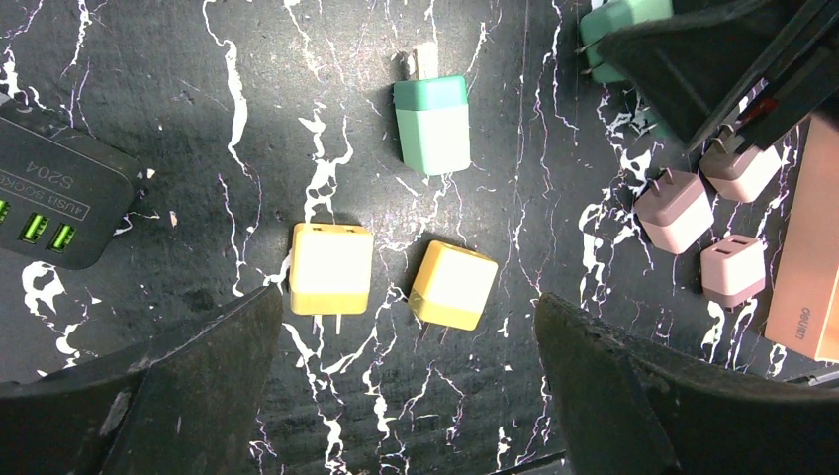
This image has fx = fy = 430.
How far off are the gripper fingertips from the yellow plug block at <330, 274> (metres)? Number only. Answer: 0.083
